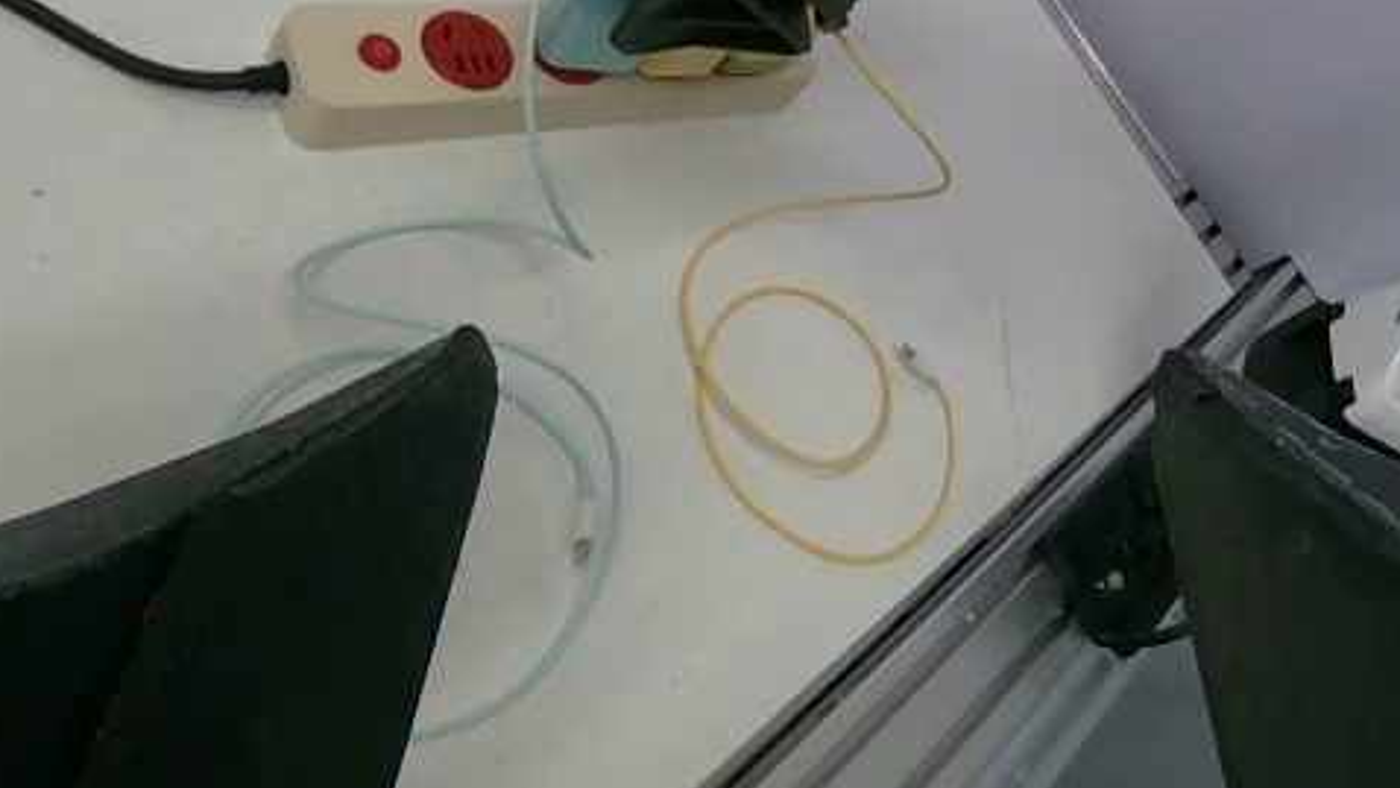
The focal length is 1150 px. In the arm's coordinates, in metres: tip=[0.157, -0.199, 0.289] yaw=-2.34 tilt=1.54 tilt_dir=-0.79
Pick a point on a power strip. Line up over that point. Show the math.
Power strip: at (379, 71)
Going straight down, the gripper lands at: (276, 752)
Error right in the picture ~ -0.040 m, ignoring height (the point only appears right of the landing spot because of the viewpoint)
Error up in the picture ~ 0.224 m
Picture right, in the arm's axes = (cos(yaw), sin(yaw)) = (cos(-2.34), sin(-2.34)) = (-0.696, -0.718)
Picture up, in the arm's axes = (-sin(yaw), cos(yaw)) = (0.718, -0.696)
Move = error right * picture right + error up * picture up = -0.040 * (-0.696, -0.718) + 0.224 * (0.718, -0.696) = (0.189, -0.127) m
Goal = tip + move = (0.157, -0.199) + (0.189, -0.127) = (0.346, -0.326) m
Length of the move = sqrt(0.189**2 + (-0.127)**2) = 0.228 m
Lined up to begin with (within 0.02 m)? 0.228 >= 0.02, so no
